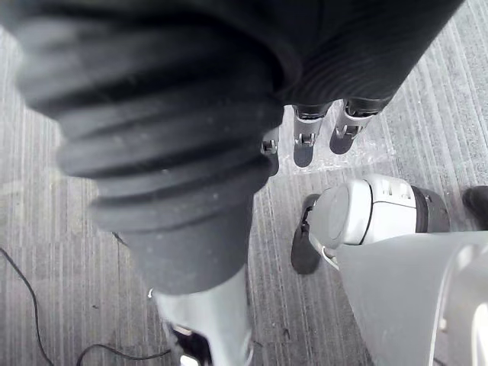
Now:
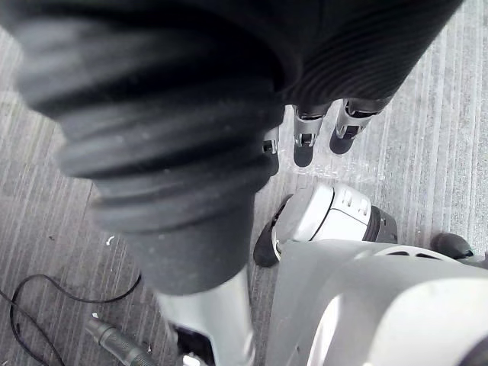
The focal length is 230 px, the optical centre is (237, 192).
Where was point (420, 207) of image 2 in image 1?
[440, 169]
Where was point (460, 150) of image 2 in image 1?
[460, 102]
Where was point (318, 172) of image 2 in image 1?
[328, 166]
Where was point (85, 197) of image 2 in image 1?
[115, 259]
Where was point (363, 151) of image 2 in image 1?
[365, 132]
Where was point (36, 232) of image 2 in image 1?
[79, 305]
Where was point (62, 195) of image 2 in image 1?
[93, 262]
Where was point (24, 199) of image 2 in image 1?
[59, 277]
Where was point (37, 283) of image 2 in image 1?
[94, 354]
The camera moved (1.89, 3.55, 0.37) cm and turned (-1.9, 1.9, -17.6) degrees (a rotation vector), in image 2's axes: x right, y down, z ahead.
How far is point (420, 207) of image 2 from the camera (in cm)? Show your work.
Match in image 1: (440, 169)
Lens distortion: small
With the camera's turn undone = (440, 169) rotated by (1.9, -1.9, 17.6) degrees = (425, 222)
Parallax in y = 222 − 207 = 15 px
Pixels from centre = 222 − 192 = 30 px
Depth = (focal length × move down − pixels from centre × move ahead) / parallax = (230 × 3.55 − 30 × 0.37) / 15 = (816.5 − 11.1) / 15 = 805.4 / 15 = 53.7 cm
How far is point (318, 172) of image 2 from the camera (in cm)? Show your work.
Match in image 1: (328, 166)
Lens distortion: small
With the camera's turn undone = (328, 166) rotated by (1.9, -1.9, 17.6) degrees = (324, 186)
Parallax in y = 186 − 172 = 14 px
Pixels from centre = 186 − 192 = -6 px
Depth = (focal length × move down − pixels from centre × move ahead) / parallax = (230 × 3.55 − (-6) × 0.37) / 14 = (816.5 − (-2.22)) / 14 = 818.72 / 14 = 58.5 cm
